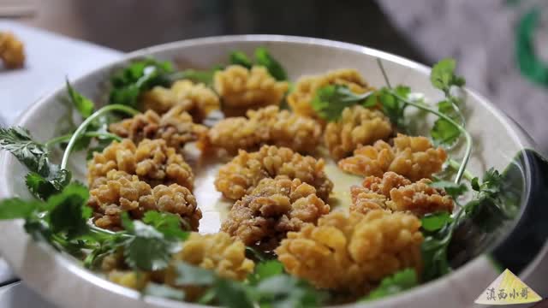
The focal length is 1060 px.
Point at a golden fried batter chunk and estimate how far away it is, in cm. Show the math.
Position in the image: (353, 249)
Edge pixels: (279, 259), (421, 239)
Apparent size = √((421 - 279)² + (259 - 239)²) = 143 px
Actual size ≈ 6.9 cm
Depth = focal length × actual size / apparent size = 1060 × 6.9 / 143 = 51.1 cm
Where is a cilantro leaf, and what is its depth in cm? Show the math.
Position in the image: (336, 101)
Edge pixels: (312, 105), (371, 93)
Apparent size = √((371 - 312)² + (105 - 93)²) = 60 px
Actual size ≈ 3.9 cm
Depth = focal length × actual size / apparent size = 1060 × 3.9 / 60 = 68.9 cm
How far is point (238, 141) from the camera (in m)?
0.67
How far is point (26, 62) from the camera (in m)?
0.82
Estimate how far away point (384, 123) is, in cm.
66.4
